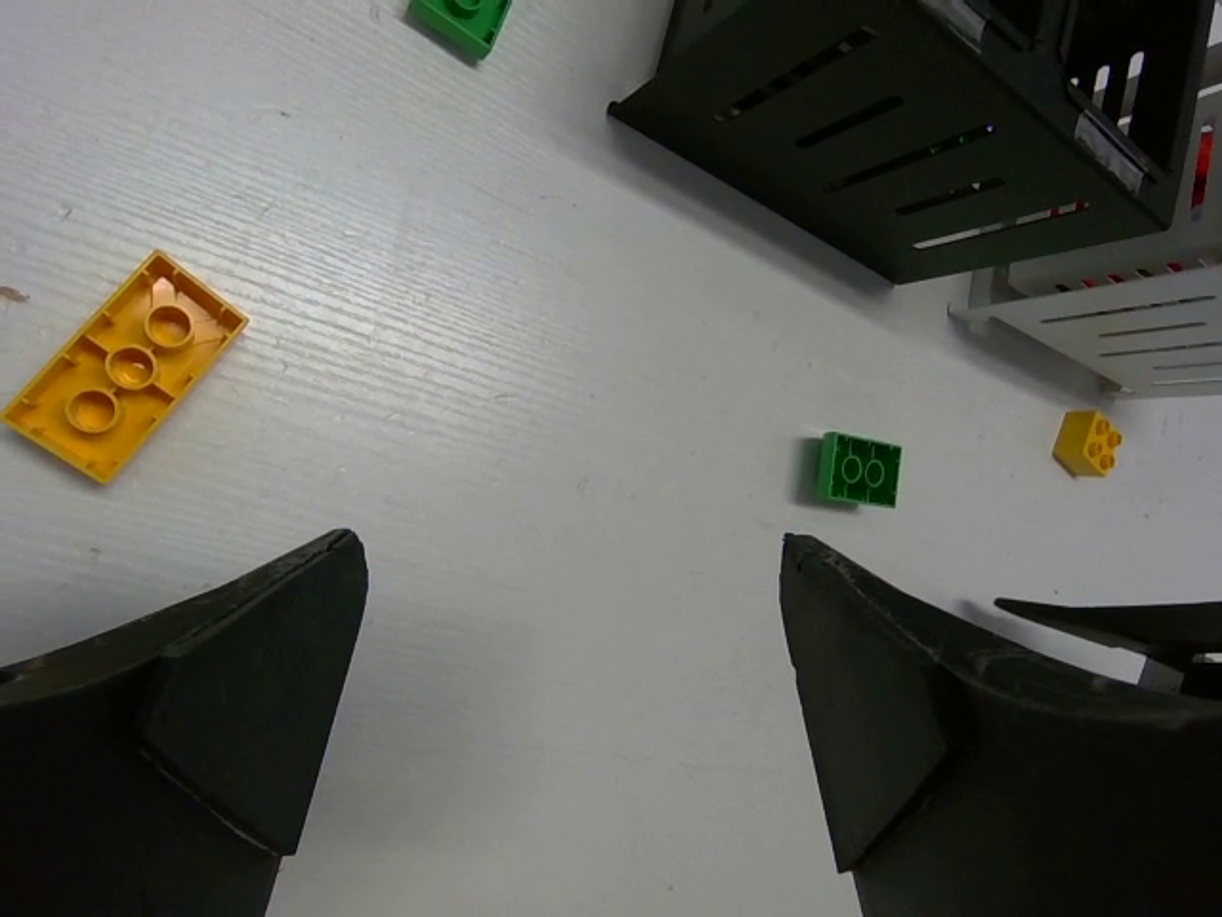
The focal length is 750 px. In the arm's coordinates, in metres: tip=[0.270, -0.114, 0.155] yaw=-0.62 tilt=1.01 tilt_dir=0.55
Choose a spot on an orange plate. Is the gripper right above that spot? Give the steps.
Orange plate: at (125, 362)
Going straight down, the gripper lands at: (377, 515)
Error right in the image ≈ -0.079 m
Error up in the image ≈ 0.048 m
Image right, in the arm's axes = (cos(yaw), sin(yaw)) = (cos(-0.62), sin(-0.62)) = (0.814, -0.581)
Image up, in the arm's axes = (-sin(yaw), cos(yaw)) = (0.581, 0.814)
Move = error right × image right + error up × image up = -0.079 × (0.814, -0.581) + 0.048 × (0.581, 0.814) = (-0.036, 0.085) m
New position = tip + move = (0.270, -0.114) + (-0.036, 0.085) = (0.234, -0.029) m
Length of the move = √((-0.036)² + 0.085²) = 0.092 m
Lined up (within 0.02 m)? 0.092 ≥ 0.02, so no
